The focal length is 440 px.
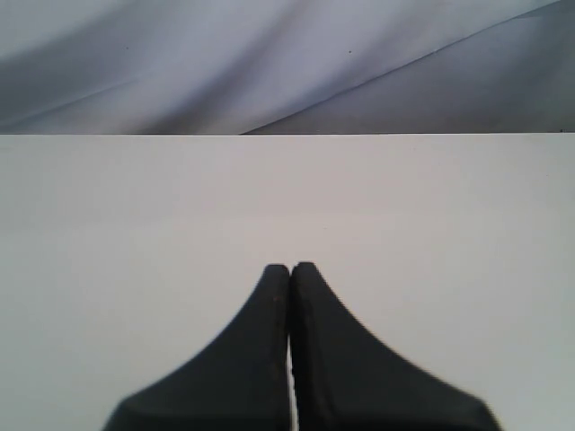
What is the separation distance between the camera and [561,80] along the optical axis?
94.2cm

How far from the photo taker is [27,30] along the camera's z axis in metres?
0.803

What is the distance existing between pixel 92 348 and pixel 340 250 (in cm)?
23.3

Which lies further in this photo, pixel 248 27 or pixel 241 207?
pixel 248 27

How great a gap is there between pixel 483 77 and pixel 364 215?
0.610 metres

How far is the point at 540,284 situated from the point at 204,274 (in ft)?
0.998

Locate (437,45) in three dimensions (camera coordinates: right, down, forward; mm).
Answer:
(303, -300, 890)

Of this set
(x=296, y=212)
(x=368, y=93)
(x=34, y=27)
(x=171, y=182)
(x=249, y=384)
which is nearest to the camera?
(x=249, y=384)

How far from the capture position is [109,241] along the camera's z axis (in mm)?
447

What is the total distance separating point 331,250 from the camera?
43.9cm

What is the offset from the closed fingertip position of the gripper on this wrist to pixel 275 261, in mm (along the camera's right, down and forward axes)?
(-12, 32, 305)

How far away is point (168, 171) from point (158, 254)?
0.176m

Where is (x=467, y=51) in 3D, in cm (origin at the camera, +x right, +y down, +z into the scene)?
(36.6, -29.1, 90.1)

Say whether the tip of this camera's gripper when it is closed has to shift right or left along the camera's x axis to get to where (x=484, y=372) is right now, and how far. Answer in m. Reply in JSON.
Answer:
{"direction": "right", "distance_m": 0.141}

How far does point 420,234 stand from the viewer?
0.464 meters

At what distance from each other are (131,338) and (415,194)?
1.165 feet

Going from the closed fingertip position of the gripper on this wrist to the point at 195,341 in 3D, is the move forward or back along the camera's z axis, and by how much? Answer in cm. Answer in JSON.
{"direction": "forward", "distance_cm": 22.1}

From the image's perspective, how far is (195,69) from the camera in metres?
0.870

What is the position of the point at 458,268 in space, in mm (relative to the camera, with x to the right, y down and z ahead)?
(162, 69, 418)

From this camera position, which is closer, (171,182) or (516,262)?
(516,262)

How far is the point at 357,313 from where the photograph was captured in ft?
1.204

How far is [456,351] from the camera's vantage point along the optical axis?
1.101 feet

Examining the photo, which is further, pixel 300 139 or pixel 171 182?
pixel 300 139

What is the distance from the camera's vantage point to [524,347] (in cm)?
34.0

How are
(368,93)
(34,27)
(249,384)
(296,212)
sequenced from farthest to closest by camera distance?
1. (368,93)
2. (34,27)
3. (296,212)
4. (249,384)

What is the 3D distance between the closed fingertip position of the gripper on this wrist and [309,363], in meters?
0.046

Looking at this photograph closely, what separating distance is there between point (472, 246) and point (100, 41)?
73.1 cm
